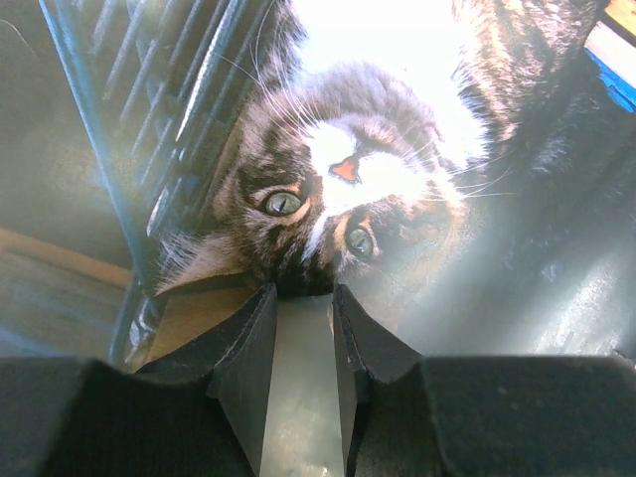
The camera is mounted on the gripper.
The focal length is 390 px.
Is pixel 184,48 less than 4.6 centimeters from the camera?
No
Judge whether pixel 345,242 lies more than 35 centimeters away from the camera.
No
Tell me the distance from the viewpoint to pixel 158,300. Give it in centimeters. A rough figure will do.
~14 centimeters
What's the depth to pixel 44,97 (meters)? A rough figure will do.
~0.11 meters
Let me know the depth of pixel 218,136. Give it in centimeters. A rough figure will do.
~12 centimeters
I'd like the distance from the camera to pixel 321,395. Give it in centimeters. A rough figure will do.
~18 centimeters
